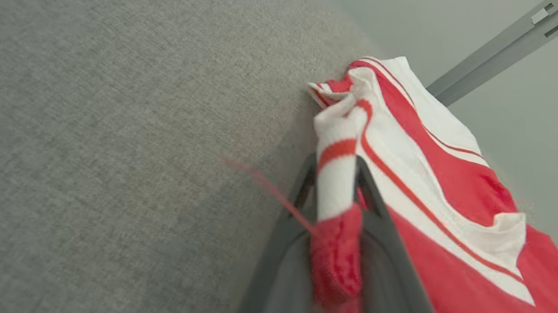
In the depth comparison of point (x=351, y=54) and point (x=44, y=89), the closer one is point (x=44, y=89).
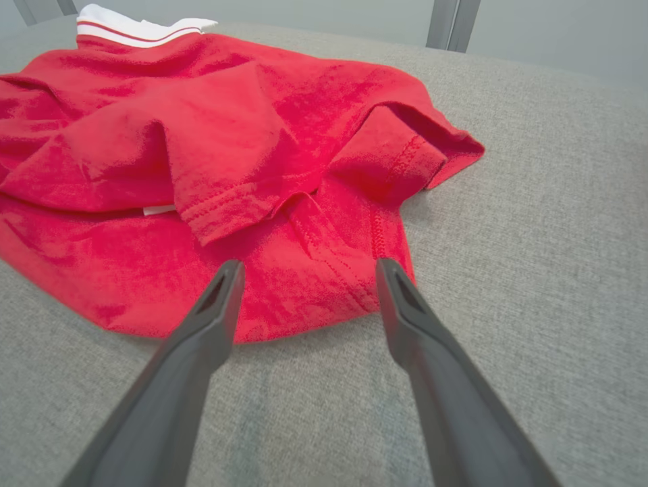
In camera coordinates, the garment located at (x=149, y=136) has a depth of 15.2 cm.
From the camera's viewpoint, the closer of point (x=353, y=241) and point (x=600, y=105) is point (x=353, y=241).
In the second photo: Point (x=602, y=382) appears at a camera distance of 12.7 cm.
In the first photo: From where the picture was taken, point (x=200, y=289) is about 11.5 cm away.
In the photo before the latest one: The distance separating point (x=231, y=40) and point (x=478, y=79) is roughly 55.5 cm.
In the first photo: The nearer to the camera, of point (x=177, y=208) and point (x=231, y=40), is point (x=177, y=208).
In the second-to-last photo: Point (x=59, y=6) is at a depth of 13.4 cm.
